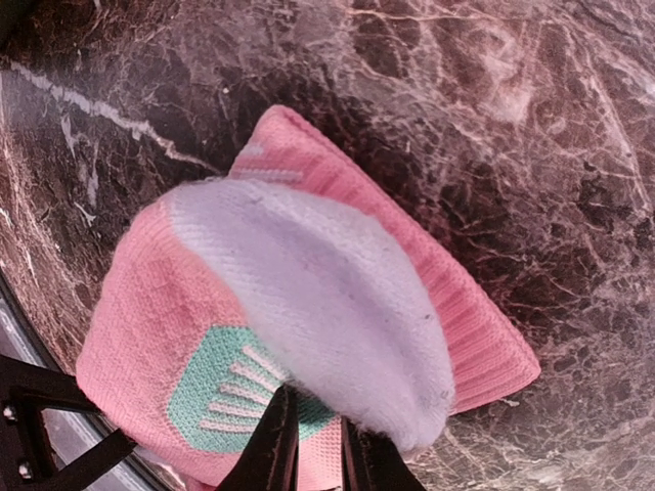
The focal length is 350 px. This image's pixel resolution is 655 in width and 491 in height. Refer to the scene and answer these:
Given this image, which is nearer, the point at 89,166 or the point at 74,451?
the point at 89,166

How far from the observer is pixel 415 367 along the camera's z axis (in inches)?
2.78

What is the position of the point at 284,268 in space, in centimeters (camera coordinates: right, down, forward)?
(-0.7, 0.5, 6.9)

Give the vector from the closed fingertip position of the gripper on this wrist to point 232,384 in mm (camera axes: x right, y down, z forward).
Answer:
(-25, -11, 1)

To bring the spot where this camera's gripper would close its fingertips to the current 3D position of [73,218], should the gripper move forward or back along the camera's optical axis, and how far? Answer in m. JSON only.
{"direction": "forward", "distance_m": 0.040}

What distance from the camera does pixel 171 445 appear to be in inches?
4.08

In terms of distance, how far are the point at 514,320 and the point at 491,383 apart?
0.018 m

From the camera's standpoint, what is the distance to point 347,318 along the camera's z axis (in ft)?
0.224

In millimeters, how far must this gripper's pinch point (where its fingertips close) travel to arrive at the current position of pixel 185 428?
47

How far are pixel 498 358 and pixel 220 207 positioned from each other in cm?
7.2

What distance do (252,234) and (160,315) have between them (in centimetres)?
4.2

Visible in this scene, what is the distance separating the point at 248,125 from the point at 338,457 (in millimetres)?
89

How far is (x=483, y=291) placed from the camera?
72mm

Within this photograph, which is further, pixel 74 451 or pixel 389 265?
pixel 74 451

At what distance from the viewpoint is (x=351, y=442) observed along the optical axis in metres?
0.070

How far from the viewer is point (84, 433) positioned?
258 mm

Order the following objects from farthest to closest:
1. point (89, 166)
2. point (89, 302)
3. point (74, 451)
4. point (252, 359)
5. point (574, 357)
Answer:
point (74, 451), point (89, 302), point (89, 166), point (252, 359), point (574, 357)

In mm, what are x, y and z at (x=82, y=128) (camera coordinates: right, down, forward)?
(-93, -46, 111)

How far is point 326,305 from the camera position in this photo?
0.068 metres

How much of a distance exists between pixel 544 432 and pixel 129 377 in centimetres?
12.7

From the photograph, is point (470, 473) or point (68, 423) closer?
point (470, 473)

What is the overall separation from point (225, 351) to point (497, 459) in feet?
0.293

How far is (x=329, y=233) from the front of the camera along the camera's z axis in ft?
0.229

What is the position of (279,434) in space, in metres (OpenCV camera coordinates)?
(-0.008, 0.039, 0.066)

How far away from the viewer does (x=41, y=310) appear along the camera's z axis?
0.650 ft

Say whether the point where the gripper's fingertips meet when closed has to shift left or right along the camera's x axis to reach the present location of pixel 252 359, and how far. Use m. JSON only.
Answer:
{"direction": "left", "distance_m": 0.018}

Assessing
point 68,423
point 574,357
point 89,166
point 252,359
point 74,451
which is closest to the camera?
point 574,357
